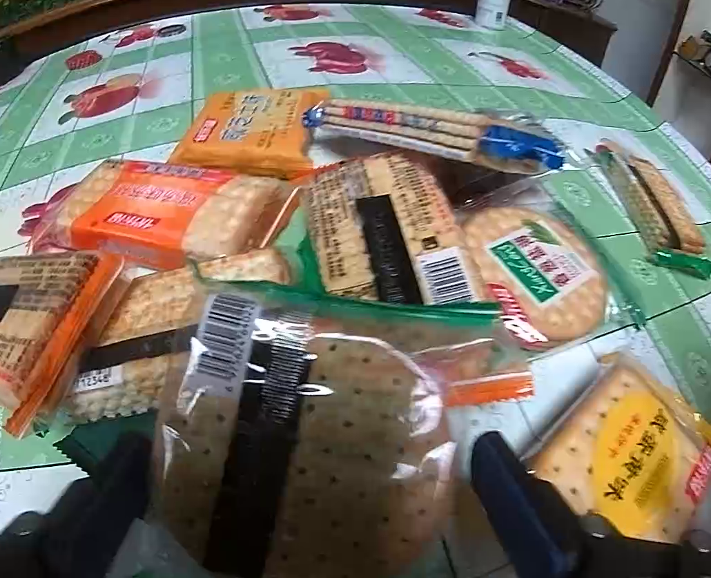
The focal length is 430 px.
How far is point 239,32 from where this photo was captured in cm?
40.1

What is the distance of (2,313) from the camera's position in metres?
0.10

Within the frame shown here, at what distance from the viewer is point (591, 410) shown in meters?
0.13

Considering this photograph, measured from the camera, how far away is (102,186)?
0.18 metres

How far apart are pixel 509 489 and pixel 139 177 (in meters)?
0.20

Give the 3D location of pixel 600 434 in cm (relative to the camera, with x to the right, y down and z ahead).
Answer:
(8.5, 4.7, 12.2)

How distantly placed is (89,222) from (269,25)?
38.1 cm

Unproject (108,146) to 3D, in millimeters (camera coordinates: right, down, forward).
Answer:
(-161, -99, 238)

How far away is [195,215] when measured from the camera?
0.17 metres

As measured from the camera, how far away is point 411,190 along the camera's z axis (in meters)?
0.17

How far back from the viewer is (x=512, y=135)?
150 mm

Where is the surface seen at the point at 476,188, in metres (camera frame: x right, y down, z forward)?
(0.063, -0.052, 0.210)

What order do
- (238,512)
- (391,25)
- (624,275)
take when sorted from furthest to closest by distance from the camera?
1. (391,25)
2. (624,275)
3. (238,512)

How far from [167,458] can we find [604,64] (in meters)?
1.90

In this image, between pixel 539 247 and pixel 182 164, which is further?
pixel 182 164

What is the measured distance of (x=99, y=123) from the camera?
26.0cm

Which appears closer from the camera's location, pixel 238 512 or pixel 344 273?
pixel 238 512

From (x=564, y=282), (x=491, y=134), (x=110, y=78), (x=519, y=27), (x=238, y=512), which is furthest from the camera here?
(x=519, y=27)

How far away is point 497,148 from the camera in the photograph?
0.473ft

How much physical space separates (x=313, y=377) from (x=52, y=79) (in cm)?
47.0

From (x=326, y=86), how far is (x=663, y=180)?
0.879ft

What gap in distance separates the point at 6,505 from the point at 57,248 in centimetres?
12.6

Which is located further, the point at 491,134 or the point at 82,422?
the point at 491,134
